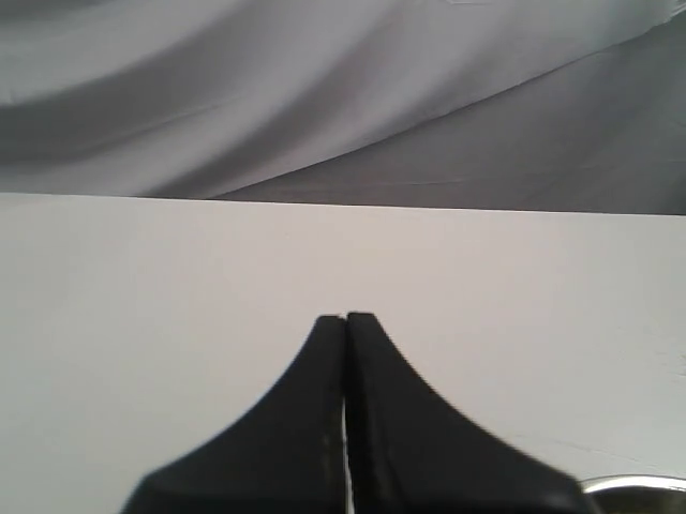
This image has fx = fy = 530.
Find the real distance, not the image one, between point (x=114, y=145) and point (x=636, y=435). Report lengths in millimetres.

1124 mm.

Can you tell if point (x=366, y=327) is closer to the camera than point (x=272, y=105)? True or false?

True.

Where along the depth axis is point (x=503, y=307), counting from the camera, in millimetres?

485 mm.

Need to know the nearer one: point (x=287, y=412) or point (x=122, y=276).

Point (x=287, y=412).

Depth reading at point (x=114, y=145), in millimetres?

1172 mm.

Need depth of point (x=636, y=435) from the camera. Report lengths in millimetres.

352 mm.

